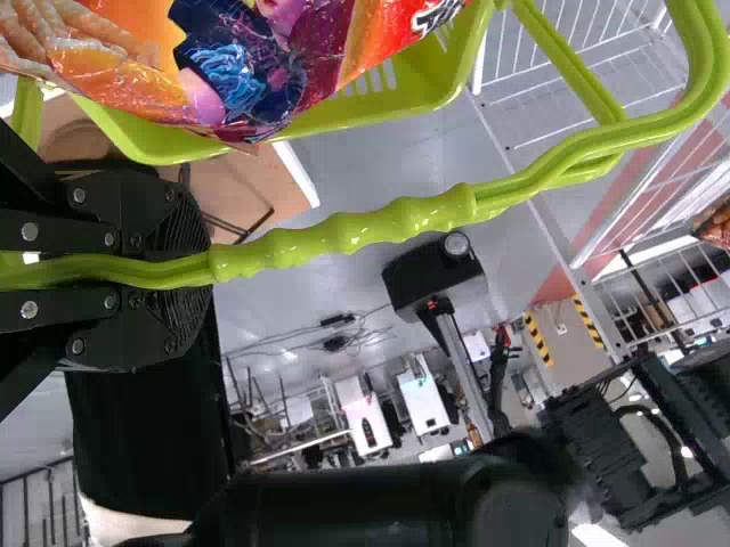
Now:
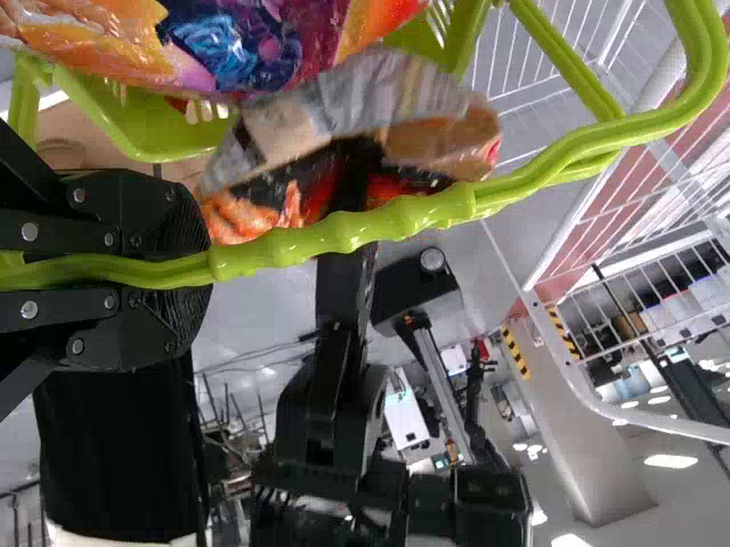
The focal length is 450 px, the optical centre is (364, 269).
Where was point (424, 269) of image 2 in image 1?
[448, 254]
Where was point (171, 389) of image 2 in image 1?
[198, 370]
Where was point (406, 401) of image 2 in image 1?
[426, 388]
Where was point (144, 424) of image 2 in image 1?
[171, 405]
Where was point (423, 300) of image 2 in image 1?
[446, 285]
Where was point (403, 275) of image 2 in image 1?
[426, 260]
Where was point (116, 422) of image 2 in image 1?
[145, 402]
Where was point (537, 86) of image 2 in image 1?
[584, 54]
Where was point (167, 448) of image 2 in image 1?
[194, 429]
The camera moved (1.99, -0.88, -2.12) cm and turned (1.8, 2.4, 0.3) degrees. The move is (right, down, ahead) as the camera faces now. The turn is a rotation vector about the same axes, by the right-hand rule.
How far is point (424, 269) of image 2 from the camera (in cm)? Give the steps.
In image 1: (448, 254)
Lens distortion: small
Corrected for the turn = (448, 254) rotated by (-1.8, -2.4, -0.3) degrees = (429, 268)
Disparity in x = 429 - 424 = 5 px, too small to triangulate
Estimated depth ≈ 262.3 cm
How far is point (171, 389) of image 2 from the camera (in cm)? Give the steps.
In image 1: (198, 370)
Lens distortion: small
Corrected for the turn = (198, 370) rotated by (-1.8, -2.4, -0.3) degrees = (175, 388)
Disparity in x = 175 - 171 = 4 px, too small to triangulate
Estimated depth ≈ 115.9 cm
